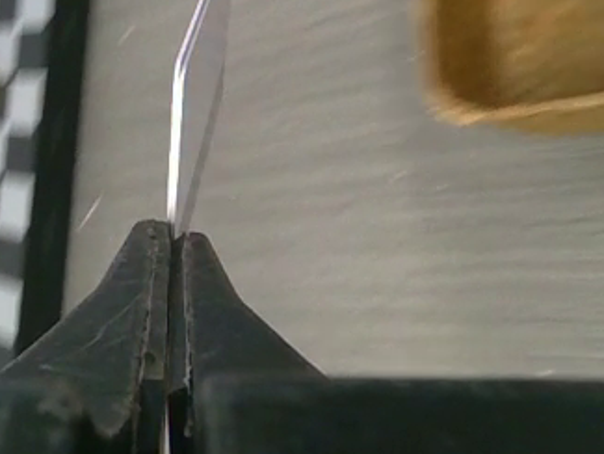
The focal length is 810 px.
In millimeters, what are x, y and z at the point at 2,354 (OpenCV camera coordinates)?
(-203, 87, 535)

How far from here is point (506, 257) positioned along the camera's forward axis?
14.61 inches

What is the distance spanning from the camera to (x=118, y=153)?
0.52 meters

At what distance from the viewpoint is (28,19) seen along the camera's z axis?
530mm

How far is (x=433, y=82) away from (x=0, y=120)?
1.125 feet

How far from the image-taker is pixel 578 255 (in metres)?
0.35

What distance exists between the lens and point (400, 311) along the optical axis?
0.40m

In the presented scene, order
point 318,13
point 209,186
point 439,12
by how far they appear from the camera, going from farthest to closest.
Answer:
point 209,186 → point 318,13 → point 439,12

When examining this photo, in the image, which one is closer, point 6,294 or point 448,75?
point 448,75

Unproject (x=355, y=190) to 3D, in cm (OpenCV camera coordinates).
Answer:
(2.6, -1.9, 41.7)

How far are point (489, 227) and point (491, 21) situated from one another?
0.09 metres

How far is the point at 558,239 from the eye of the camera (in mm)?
358

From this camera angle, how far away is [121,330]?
89 millimetres

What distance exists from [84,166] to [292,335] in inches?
8.09

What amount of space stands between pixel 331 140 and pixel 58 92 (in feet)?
0.70

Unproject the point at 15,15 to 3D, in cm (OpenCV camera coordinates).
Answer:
(-20.3, -14.9, 53.9)

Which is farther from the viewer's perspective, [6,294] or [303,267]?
[6,294]

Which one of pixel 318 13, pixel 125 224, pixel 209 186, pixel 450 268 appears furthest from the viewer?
pixel 125 224

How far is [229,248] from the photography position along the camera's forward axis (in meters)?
0.47

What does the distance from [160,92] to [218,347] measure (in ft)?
1.43

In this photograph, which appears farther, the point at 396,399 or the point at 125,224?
the point at 125,224

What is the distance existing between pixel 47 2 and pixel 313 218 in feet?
0.80

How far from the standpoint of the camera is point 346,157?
419 mm
